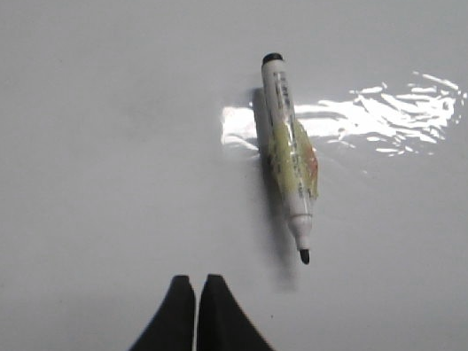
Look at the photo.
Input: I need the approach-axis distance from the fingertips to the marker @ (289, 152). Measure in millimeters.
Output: 144 millimeters.
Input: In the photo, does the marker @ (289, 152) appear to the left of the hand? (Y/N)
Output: N.
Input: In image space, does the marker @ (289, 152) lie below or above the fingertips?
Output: Above.
